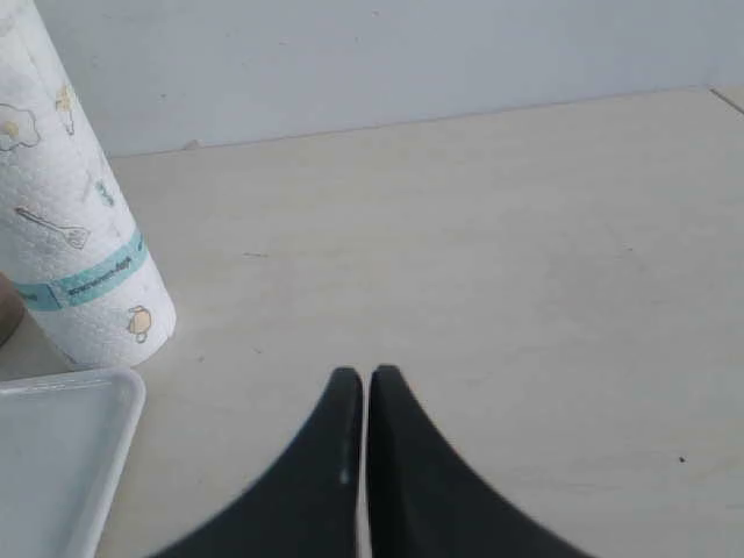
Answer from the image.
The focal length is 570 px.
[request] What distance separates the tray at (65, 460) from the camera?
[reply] 13.4 inches, roughly.
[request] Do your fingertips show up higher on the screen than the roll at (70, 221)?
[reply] No.
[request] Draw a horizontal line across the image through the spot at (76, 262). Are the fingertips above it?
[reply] No.
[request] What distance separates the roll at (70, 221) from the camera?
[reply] 13.0 inches, roughly.
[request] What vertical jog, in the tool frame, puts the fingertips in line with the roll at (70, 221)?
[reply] The TCP, moving up or down in the end effector's frame to center on the roll at (70, 221), needs to go 1.0 inches down.
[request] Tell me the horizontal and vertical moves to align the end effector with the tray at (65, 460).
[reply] Approximately 6.9 inches to the left and 6.3 inches down.
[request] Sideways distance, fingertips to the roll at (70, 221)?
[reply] That's 6.6 inches to the left.
